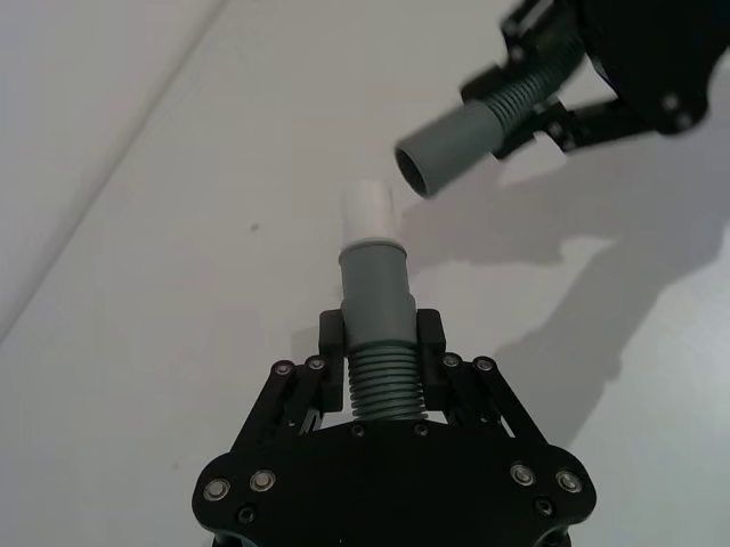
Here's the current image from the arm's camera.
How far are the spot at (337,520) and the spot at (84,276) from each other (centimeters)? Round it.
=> Roughly 34cm in a straight line.
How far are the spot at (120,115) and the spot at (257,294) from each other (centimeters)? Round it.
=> Roughly 24cm in a straight line.
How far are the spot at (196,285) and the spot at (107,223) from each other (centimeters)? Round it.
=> Roughly 11cm in a straight line.
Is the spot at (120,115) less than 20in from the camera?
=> yes
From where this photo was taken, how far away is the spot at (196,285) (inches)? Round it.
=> 13in from the camera.
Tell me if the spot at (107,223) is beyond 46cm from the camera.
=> no
